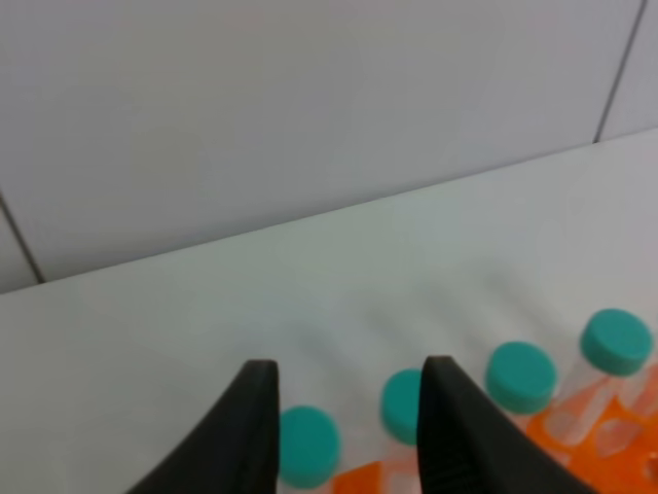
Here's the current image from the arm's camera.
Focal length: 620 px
Align with the test tube located at (x=615, y=340): left or right? Answer in a sentence.
Pretty sure it's right.
How far does the arm still need to advance before the fingertips are even with the test tube located at (x=615, y=340)? Tell me briefly.
Close to 7.7 centimetres.
